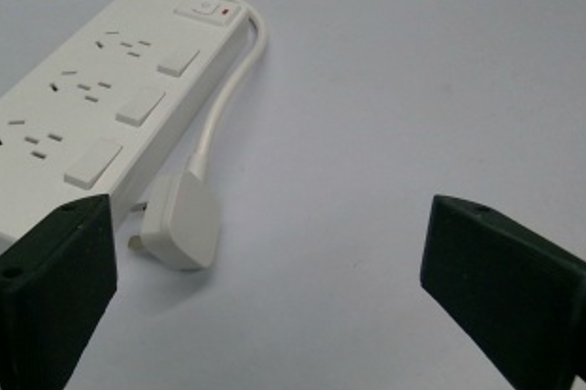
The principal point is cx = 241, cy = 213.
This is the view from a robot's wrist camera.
Operator: What translation vector, in m, points from the camera to the switch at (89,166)? Axes: x forward, y right, z up.
Robot: (0.187, -0.070, 0.022)
Operator: What is the 3D position of the plug relative to the camera, given as x, y, z in m with axes x forward, y right, z up?
Robot: (0.166, -0.025, -0.006)
Operator: Relative to the camera, where is the power strip? Axes are x forward, y right, z up; units are m.
Robot: (0.200, -0.082, 0.037)
